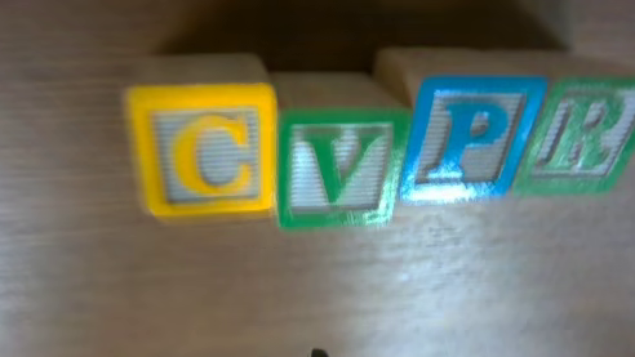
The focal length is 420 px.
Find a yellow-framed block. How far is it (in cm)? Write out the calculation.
Pixel: (154, 101)
Edge pixels: (133, 152), (274, 148)
Size in pixels = sqrt((274 - 133)^2 + (152 - 148)^2) = 141 px
Actual size ≈ 3.0 cm
Distance = focal length * actual size / size in pixels = 420 * 3.0 / 141 = 8.9 cm
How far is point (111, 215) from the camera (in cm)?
13.0
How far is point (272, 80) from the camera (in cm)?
10.7
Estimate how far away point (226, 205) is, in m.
0.10
